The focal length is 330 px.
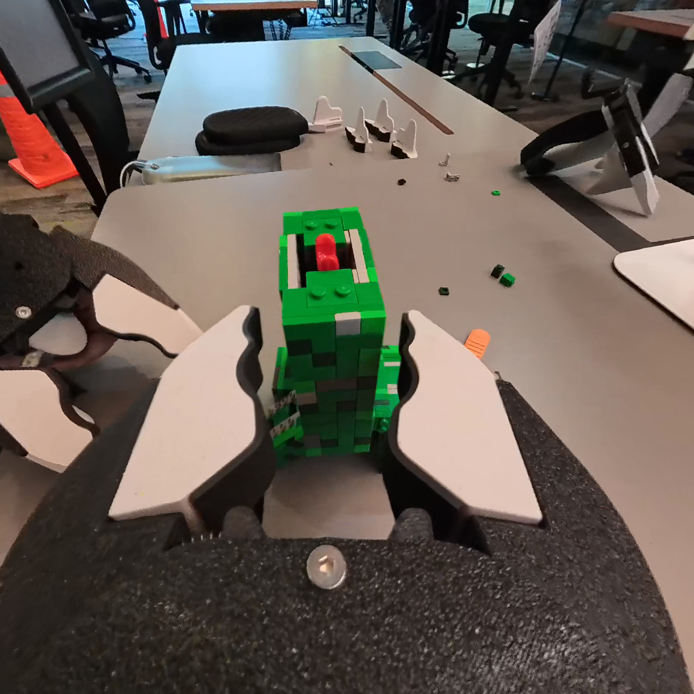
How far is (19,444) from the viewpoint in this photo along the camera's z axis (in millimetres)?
151

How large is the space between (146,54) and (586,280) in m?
5.472

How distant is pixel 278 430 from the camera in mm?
191

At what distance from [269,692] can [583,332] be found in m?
0.340

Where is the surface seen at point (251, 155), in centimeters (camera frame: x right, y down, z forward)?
(-16.4, -32.3, 54.4)

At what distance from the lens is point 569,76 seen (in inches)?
141.39

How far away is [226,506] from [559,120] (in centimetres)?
364.2

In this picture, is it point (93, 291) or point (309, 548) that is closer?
point (309, 548)

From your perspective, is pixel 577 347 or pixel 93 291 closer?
pixel 93 291

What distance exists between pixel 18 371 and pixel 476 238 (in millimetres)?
405

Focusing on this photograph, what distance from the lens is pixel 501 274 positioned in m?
0.344

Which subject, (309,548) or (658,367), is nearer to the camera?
(309,548)

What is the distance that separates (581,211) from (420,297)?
276 millimetres

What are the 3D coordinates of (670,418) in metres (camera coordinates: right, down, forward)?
(0.227, 0.050, 0.251)

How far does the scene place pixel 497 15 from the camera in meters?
2.775

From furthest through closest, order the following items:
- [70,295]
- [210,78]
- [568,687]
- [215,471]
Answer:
[210,78]
[70,295]
[215,471]
[568,687]

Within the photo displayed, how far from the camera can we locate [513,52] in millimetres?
4023

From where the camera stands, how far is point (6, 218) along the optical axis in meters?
0.154

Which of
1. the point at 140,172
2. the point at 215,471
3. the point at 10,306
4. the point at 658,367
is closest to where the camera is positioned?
the point at 215,471

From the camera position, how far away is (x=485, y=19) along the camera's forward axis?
9.088ft

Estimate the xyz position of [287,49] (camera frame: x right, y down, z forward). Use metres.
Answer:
(-0.216, -1.057, 1.140)

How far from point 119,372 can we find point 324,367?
21.9 cm

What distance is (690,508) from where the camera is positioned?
214 mm
